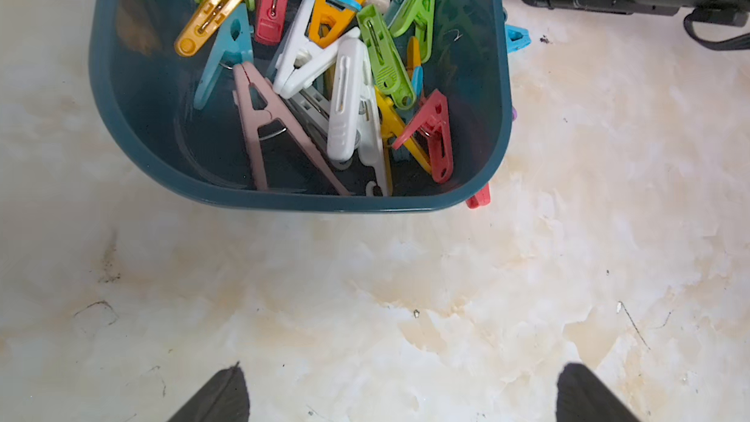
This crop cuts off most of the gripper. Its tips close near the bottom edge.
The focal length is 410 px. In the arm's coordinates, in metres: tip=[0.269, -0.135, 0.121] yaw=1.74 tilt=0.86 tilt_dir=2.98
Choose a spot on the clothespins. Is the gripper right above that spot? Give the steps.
Clothespins: pixel (314, 20)
Going straight down, the gripper lands at: (312, 356)
Offset right in the picture ≈ -0.014 m
Offset up in the picture ≈ 0.149 m
Picture right, in the arm's axes = (cos(yaw), sin(yaw)) = (cos(1.74), sin(1.74)) = (-0.168, 0.986)
Picture up, in the arm's axes = (-sin(yaw), cos(yaw)) = (-0.986, -0.168)
Move = offset right * picture right + offset up * picture up = -0.014 * (-0.168, 0.986) + 0.149 * (-0.986, -0.168) = (-0.145, -0.039) m
Target = tip + move = (0.269, -0.135) + (-0.145, -0.039) = (0.124, -0.174) m
Distance to move = sqrt((-0.145)^2 + (-0.039)^2) = 0.150 m
Lined up (within 0.02 m)? 0.150 >= 0.02, so no
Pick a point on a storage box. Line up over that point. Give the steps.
Storage box: pixel (104, 65)
Going straight down, the gripper lands at: (312, 356)
Offset right in the picture ≈ -0.084 m
Offset up in the picture ≈ 0.086 m
Picture right, in the arm's axes = (cos(yaw), sin(yaw)) = (cos(1.74), sin(1.74)) = (-0.168, 0.986)
Picture up, in the arm's axes = (-sin(yaw), cos(yaw)) = (-0.986, -0.168)
Move = offset right * picture right + offset up * picture up = -0.084 * (-0.168, 0.986) + 0.086 * (-0.986, -0.168) = (-0.071, -0.097) m
Target = tip + move = (0.269, -0.135) + (-0.071, -0.097) = (0.198, -0.232) m
Distance to move = sqrt((-0.071)^2 + (-0.097)^2) = 0.120 m
Lined up before the move (within 0.02 m)? 0.120 >= 0.02, so no
